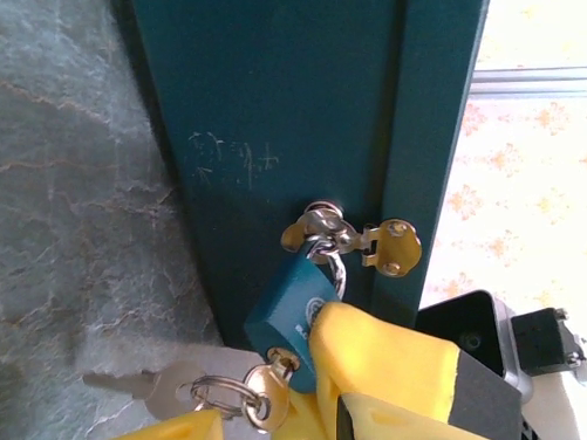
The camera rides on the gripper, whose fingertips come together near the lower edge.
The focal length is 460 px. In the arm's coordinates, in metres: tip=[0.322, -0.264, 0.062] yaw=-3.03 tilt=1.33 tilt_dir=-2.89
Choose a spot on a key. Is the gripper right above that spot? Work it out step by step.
Key: pixel (279, 371)
Where the gripper would land: (67, 385)
Gap right in the picture: about 0.016 m
Gap up in the picture: about 0.001 m
Picture right, in the arm's axes = (cos(yaw), sin(yaw)) = (cos(-3.03), sin(-3.03)) = (-0.994, -0.111)
Picture up, in the arm's axes = (-sin(yaw), cos(yaw)) = (0.111, -0.994)
Move = gap right * picture right + gap up * picture up = 0.016 * (-0.994, -0.111) + 0.001 * (0.111, -0.994) = (-0.016, -0.003) m
New position = tip + move = (0.322, -0.264) + (-0.016, -0.003) = (0.306, -0.267) m
Length of the move = sqrt((-0.016)^2 + (-0.003)^2) = 0.016 m
Lined up (within 0.02 m)? 0.016 < 0.02, so yes
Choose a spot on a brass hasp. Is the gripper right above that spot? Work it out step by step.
Brass hasp: pixel (355, 239)
Where the gripper would land: (67, 385)
Gap right in the picture: about 0.047 m
Gap up in the picture: about 0.025 m
Picture right, in the arm's axes = (cos(yaw), sin(yaw)) = (cos(-3.03), sin(-3.03)) = (-0.994, -0.111)
Picture up, in the arm's axes = (-sin(yaw), cos(yaw)) = (0.111, -0.994)
Move = gap right * picture right + gap up * picture up = 0.047 * (-0.994, -0.111) + 0.025 * (0.111, -0.994) = (-0.044, -0.030) m
New position = tip + move = (0.322, -0.264) + (-0.044, -0.030) = (0.278, -0.294) m
Length of the move = sqrt((-0.044)^2 + (-0.030)^2) = 0.053 m
Lined up (within 0.02 m)? 0.053 >= 0.02, so no
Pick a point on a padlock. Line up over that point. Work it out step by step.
Padlock: pixel (291, 309)
Where the gripper would land: (67, 385)
Gap right in the picture: about 0.020 m
Gap up in the picture: about 0.016 m
Picture right, in the arm's axes = (cos(yaw), sin(yaw)) = (cos(-3.03), sin(-3.03)) = (-0.994, -0.111)
Picture up, in the arm's axes = (-sin(yaw), cos(yaw)) = (0.111, -0.994)
Move = gap right * picture right + gap up * picture up = 0.020 * (-0.994, -0.111) + 0.016 * (0.111, -0.994) = (-0.018, -0.018) m
New position = tip + move = (0.322, -0.264) + (-0.018, -0.018) = (0.304, -0.282) m
Length of the move = sqrt((-0.018)^2 + (-0.018)^2) = 0.025 m
Lined up to begin with (within 0.02 m)? 0.025 >= 0.02, so no
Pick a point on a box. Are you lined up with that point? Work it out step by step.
Box: pixel (291, 108)
Where the gripper would land: (67, 385)
Gap right in the picture: about 0.037 m
Gap up in the picture: about 0.060 m
Picture right, in the arm's axes = (cos(yaw), sin(yaw)) = (cos(-3.03), sin(-3.03)) = (-0.994, -0.111)
Picture up, in the arm's axes = (-sin(yaw), cos(yaw)) = (0.111, -0.994)
Move = gap right * picture right + gap up * picture up = 0.037 * (-0.994, -0.111) + 0.060 * (0.111, -0.994) = (-0.030, -0.064) m
New position = tip + move = (0.322, -0.264) + (-0.030, -0.064) = (0.292, -0.328) m
Length of the move = sqrt((-0.030)^2 + (-0.064)^2) = 0.071 m
Lined up (within 0.02 m)? 0.071 >= 0.02, so no
